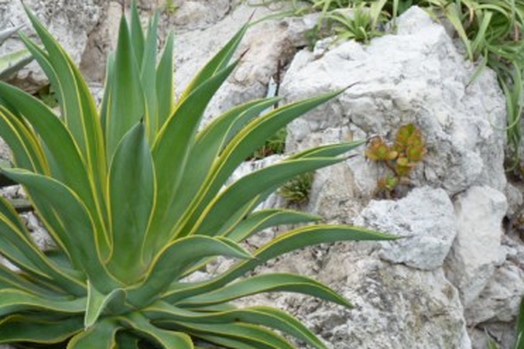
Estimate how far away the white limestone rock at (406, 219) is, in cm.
325.2
